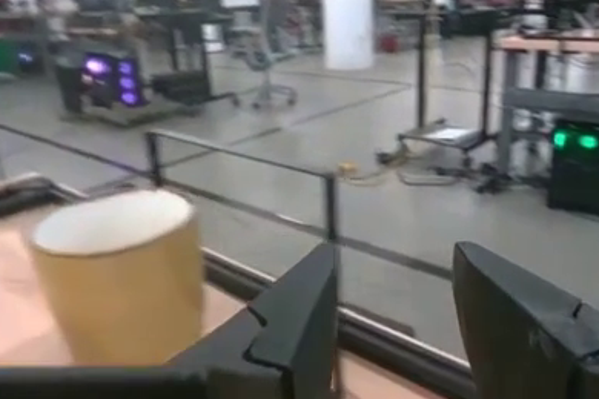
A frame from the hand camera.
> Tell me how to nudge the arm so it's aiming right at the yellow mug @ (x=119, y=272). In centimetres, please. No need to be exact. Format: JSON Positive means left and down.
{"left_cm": 13, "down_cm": 8}
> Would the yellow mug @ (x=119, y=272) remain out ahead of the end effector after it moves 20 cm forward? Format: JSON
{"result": false}
